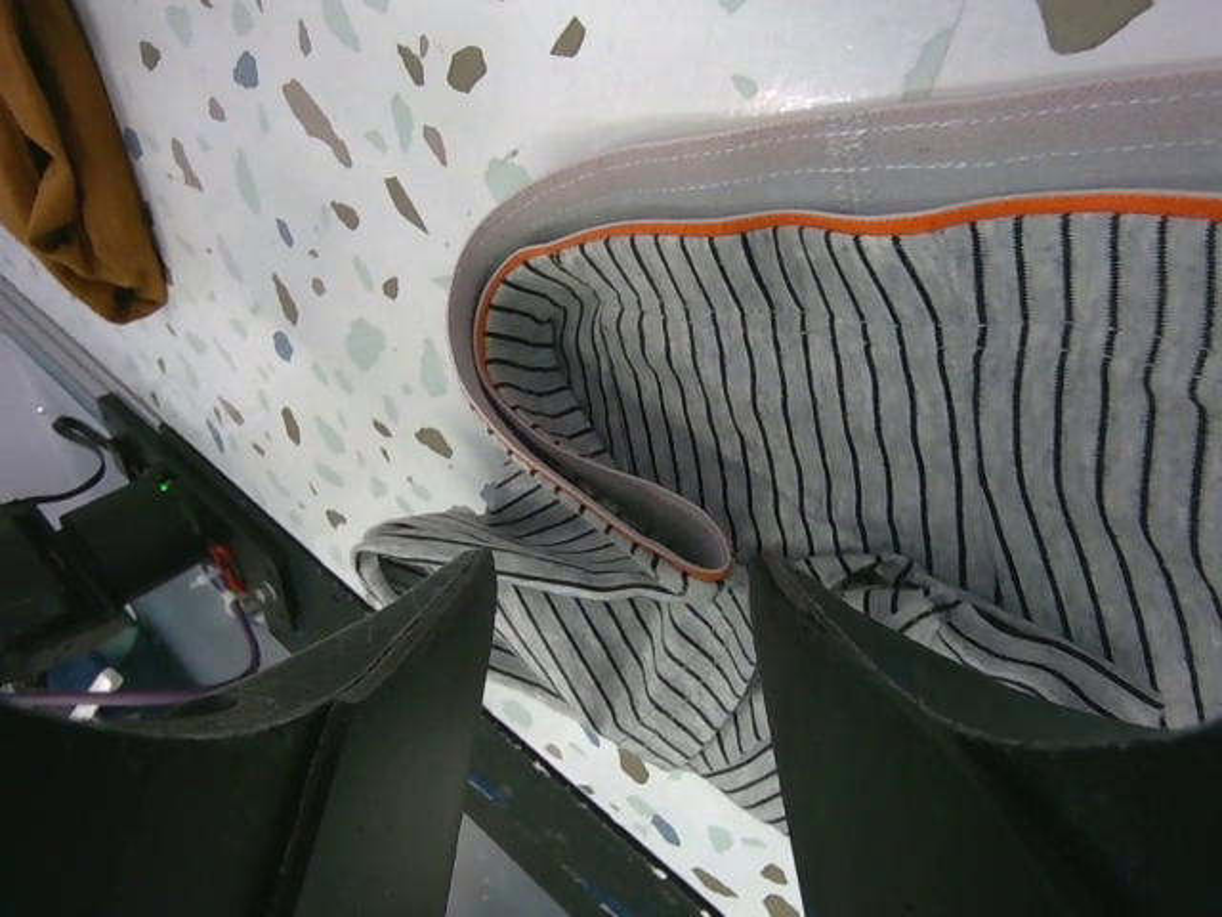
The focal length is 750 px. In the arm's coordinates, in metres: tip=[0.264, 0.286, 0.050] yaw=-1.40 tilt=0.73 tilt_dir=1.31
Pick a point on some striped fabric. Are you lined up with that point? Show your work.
Striped fabric: at (957, 415)
Spot straight below the gripper: (641, 542)
Error right in the image ≈ 0.047 m
Error up in the image ≈ 0.035 m
Image right, in the arm's axes = (cos(yaw), sin(yaw)) = (cos(-1.40), sin(-1.40)) = (0.170, -0.985)
Image up, in the arm's axes = (-sin(yaw), cos(yaw)) = (0.985, 0.170)
Move = error right × image right + error up × image up = 0.047 × (0.170, -0.985) + 0.035 × (0.985, 0.170) = (0.042, -0.040) m
New position = tip + move = (0.264, 0.286) + (0.042, -0.040) = (0.306, 0.246) m
Length of the move = √(0.042² + (-0.040)²) = 0.058 m
Lined up (within 0.02 m)? 0.058 ≥ 0.02, so no
